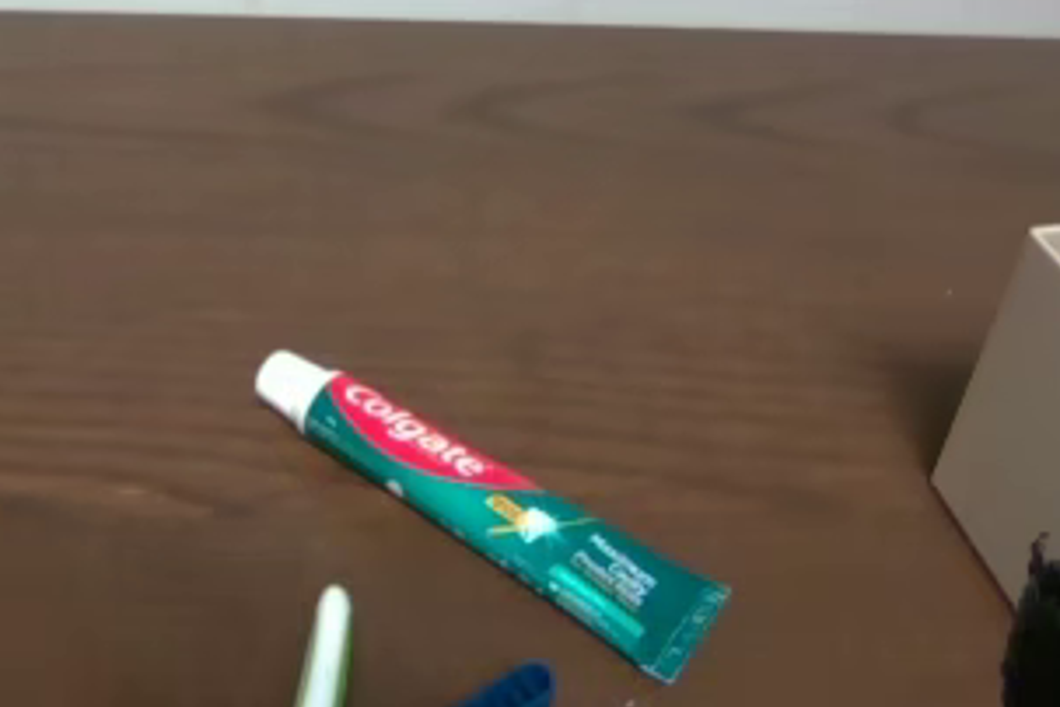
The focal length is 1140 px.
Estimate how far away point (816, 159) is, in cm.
50.2
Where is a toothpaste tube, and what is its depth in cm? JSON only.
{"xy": [589, 568], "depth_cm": 28.9}
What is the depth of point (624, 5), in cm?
60.9
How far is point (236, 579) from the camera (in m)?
0.296
